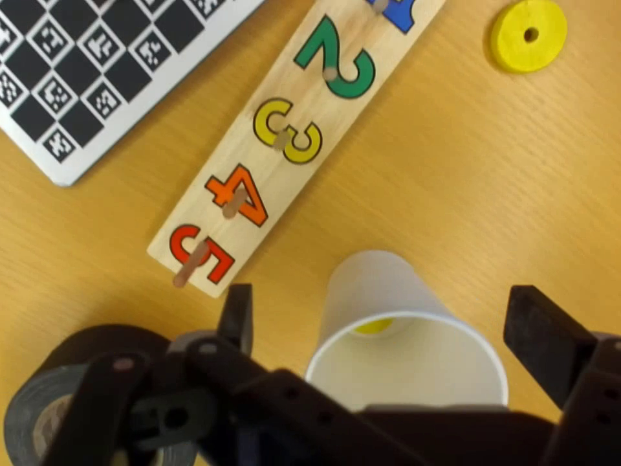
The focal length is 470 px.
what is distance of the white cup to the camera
roughly 9.2 inches
